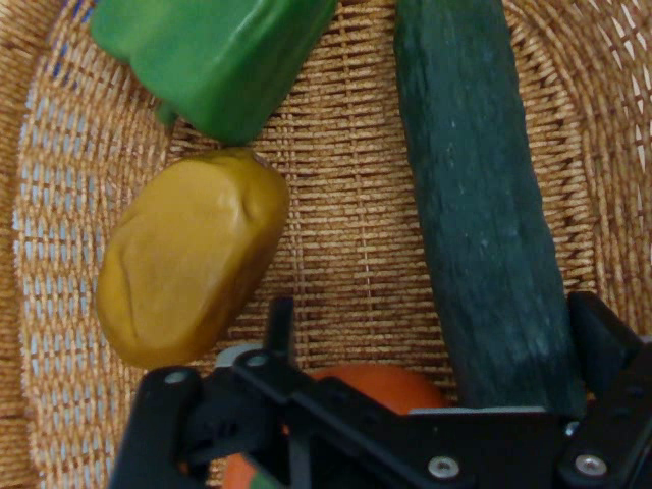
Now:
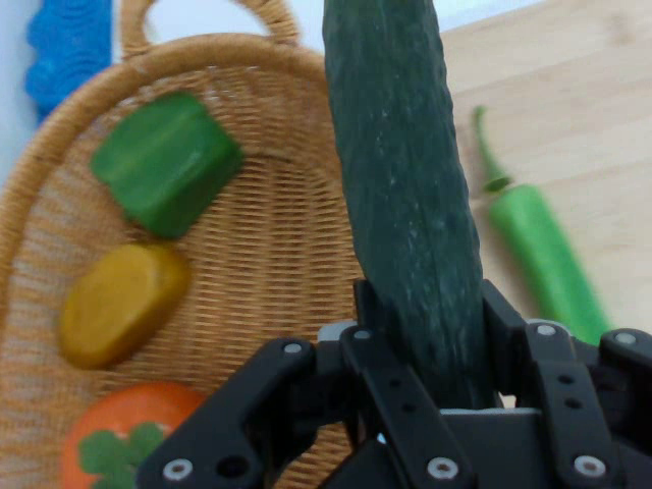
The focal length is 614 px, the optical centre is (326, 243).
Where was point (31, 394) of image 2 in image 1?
[80, 415]
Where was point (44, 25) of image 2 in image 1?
out of view
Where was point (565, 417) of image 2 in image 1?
on the gripper
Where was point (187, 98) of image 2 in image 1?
out of view
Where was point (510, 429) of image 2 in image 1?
on the gripper
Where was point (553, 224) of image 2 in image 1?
out of view
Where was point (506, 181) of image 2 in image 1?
out of view
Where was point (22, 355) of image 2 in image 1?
[55, 360]
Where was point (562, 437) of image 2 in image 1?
on the gripper
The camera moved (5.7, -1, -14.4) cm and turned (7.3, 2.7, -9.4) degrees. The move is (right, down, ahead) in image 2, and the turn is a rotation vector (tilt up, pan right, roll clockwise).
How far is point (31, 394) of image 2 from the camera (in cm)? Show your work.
Match in image 1: (80, 415)
Lens distortion: small
Corrected for the turn = (80, 415) rotated by (-7.3, -2.7, 9.4) degrees = (1, 459)
Shift in y = 459 - 394 = 65 px
Pixels from centre = 459 - 243 = 216 px
Depth = (focal length * move down - pixels from centre * move ahead) / shift = (614 * (-1) - 216 * (-14.4)) / 65 = (-614 - (-3110.4)) / 65 = 2496.4 / 65 = 38.4 cm
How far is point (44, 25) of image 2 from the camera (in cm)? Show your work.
Match in image 1: out of view, so can't triangulate
Depth by eye ~ 48.5 cm
